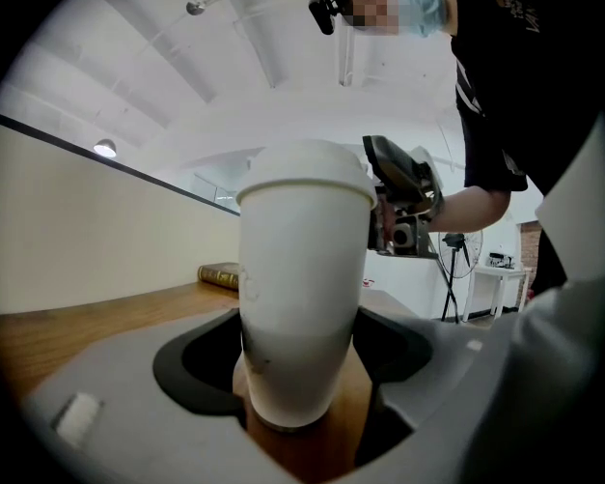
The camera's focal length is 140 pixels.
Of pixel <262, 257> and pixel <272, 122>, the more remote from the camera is pixel <272, 122>.
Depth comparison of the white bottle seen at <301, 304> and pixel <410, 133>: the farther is pixel <410, 133>.
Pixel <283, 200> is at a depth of 5.8 centimeters.
